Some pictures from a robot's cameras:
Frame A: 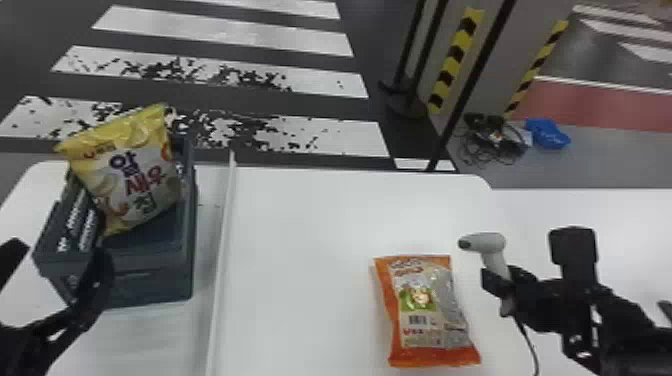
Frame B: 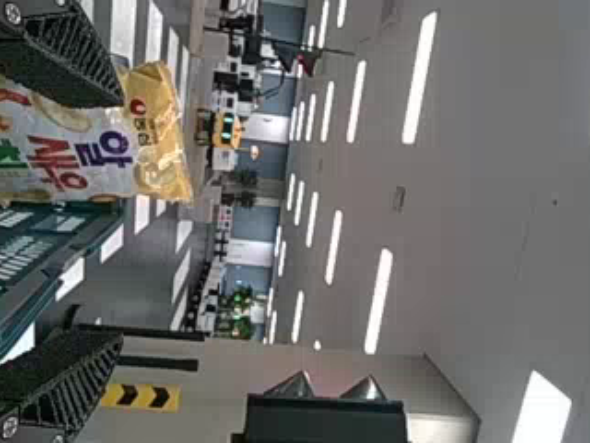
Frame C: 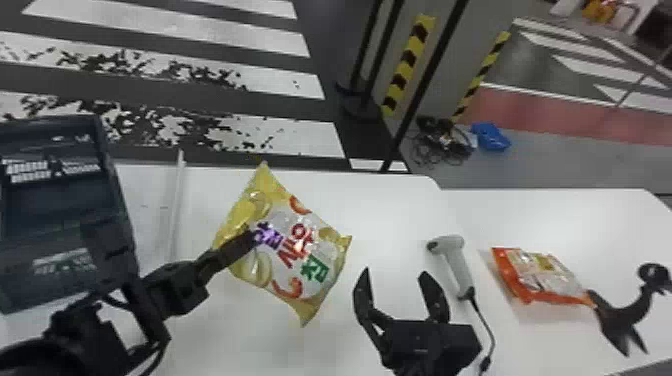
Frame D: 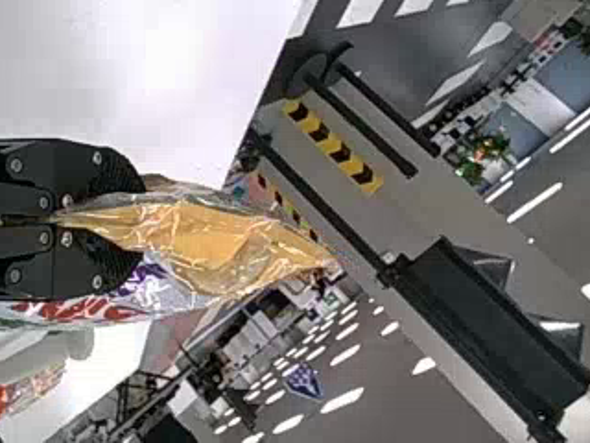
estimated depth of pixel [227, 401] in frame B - 2.42 m.
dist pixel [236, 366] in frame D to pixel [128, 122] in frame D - 11.23 m.
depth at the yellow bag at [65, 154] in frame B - 0.38 m.
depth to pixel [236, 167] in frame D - 2.55 m.
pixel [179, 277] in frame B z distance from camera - 7.33 m.
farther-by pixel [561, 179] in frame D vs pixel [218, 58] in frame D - 7.39 m.
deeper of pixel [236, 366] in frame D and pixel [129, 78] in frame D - Pixel [236, 366] in frame D.
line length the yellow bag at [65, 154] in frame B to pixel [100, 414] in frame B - 2.46 m.
